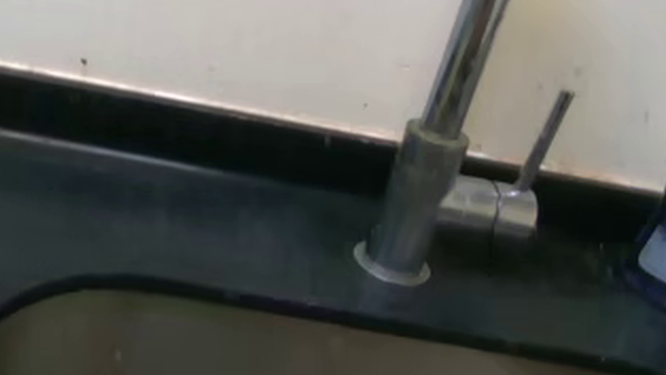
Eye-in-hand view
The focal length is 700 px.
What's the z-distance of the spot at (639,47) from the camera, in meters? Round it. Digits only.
0.53
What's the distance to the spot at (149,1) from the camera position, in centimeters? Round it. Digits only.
47
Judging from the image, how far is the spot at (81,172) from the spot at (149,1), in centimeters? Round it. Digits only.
13
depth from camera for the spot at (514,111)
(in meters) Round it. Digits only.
0.54
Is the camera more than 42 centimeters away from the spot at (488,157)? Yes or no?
yes
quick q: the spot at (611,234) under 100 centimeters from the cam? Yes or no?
yes
